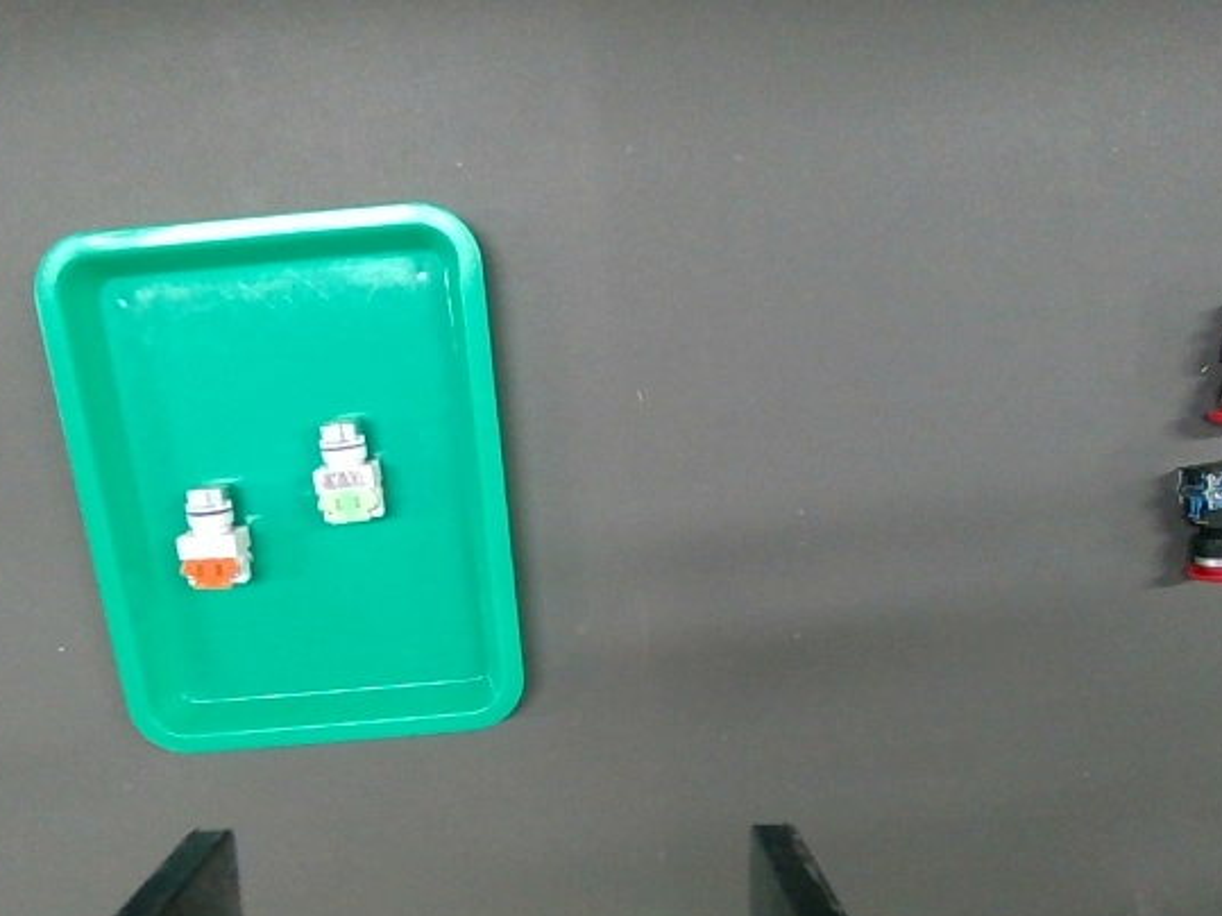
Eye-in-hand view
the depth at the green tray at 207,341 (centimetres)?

The green tray at 207,341 sits about 54.3 cm away.

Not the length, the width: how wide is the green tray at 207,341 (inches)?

Just about 10.3 in.

